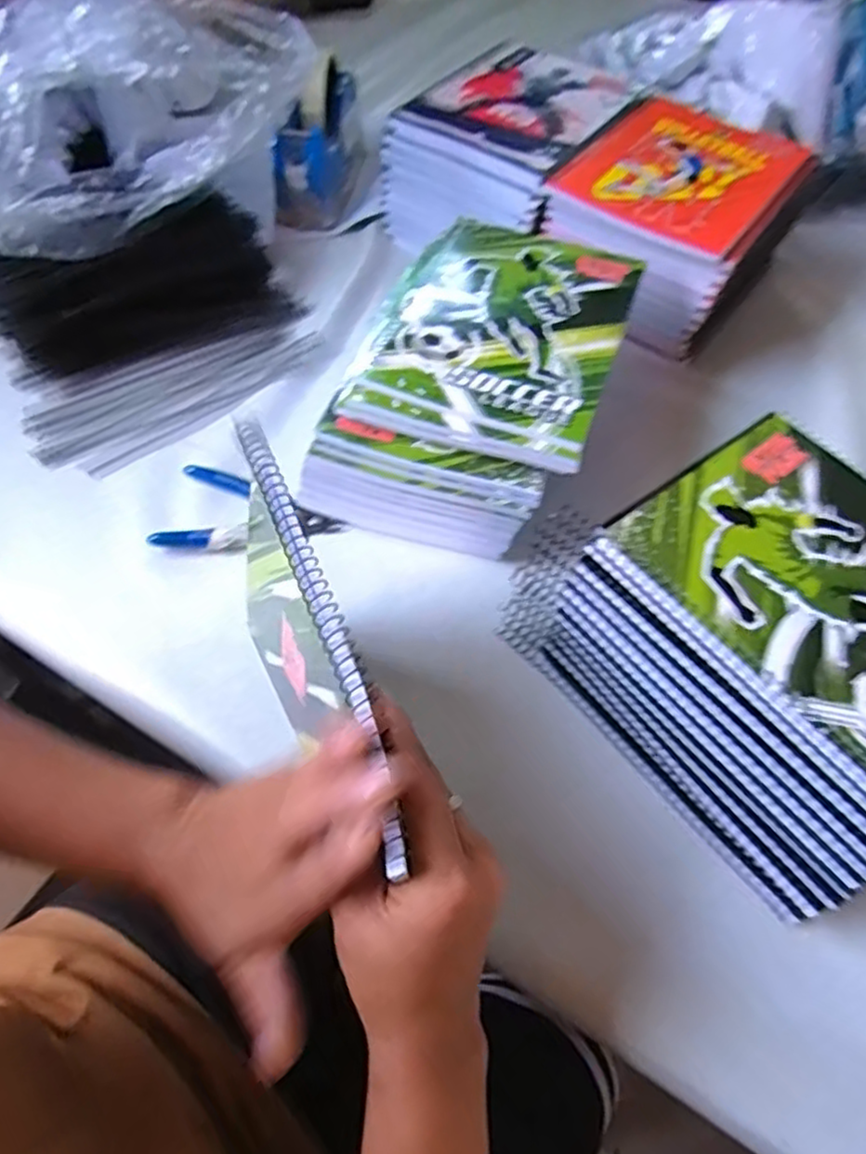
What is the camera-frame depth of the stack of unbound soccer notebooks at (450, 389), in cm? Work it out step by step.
Opposite edges: (519, 231), (413, 542)
True size across the line of sight ≈ 23.5 cm
Size in the image = √((519 - 413)² + (542 - 231)²) = 329 px
Focal length ≈ 700 px
Distance = focal length · true size / size in the image = 700 · 23.5 / 329 = 50.0 cm
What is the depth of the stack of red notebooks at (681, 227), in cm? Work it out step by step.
Opposite edges: (797, 142), (630, 338)
True size across the line of sight ≈ 22.2 cm
Size in the image = √((797 - 630)² + (338 - 142)²) = 257 px
Distance = focal length · true size / size in the image = 700 · 22.2 / 257 = 60.5 cm
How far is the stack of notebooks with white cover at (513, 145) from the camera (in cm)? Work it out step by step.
Opposite edges: (387, 230), (624, 85)
True size across the line of sight ≈ 25.8 cm
Size in the image = √((624 - 387)² + (230 - 85)²) = 278 px
Distance = focal length · true size / size in the image = 700 · 25.8 / 278 = 65.0 cm
